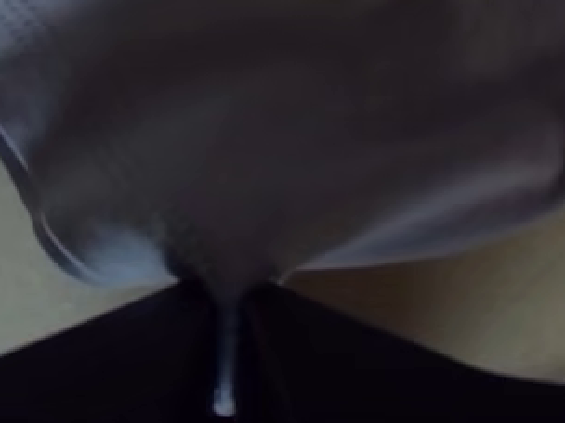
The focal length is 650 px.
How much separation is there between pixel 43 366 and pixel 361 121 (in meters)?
0.089

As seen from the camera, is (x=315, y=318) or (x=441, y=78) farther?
(x=441, y=78)

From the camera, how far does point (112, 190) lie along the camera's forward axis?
12.9cm

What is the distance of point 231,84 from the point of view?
0.402 feet

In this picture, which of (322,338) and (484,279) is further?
(484,279)

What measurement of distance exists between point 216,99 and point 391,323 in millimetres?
100

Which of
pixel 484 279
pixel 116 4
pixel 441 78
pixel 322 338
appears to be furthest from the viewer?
pixel 484 279

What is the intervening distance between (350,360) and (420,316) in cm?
13.2

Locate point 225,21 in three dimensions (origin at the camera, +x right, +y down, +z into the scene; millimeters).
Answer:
(-10, -35, 116)

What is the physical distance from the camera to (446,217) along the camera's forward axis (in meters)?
0.140

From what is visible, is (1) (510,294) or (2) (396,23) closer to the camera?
(2) (396,23)

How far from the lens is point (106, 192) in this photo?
129 millimetres

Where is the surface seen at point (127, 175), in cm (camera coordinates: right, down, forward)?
(-3.1, -0.7, 12.7)

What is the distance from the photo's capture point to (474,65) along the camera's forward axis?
0.428ft

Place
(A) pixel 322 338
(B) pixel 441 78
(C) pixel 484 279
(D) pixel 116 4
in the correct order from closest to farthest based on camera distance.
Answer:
(A) pixel 322 338
(D) pixel 116 4
(B) pixel 441 78
(C) pixel 484 279

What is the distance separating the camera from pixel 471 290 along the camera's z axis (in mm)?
187

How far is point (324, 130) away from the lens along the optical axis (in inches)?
5.09

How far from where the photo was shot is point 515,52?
0.130 m

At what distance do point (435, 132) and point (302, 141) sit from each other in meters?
0.030

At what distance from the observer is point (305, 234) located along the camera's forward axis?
13.0 centimetres

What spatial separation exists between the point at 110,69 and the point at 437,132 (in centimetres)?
6.9

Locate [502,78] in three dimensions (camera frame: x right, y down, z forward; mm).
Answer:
(49, -28, 133)
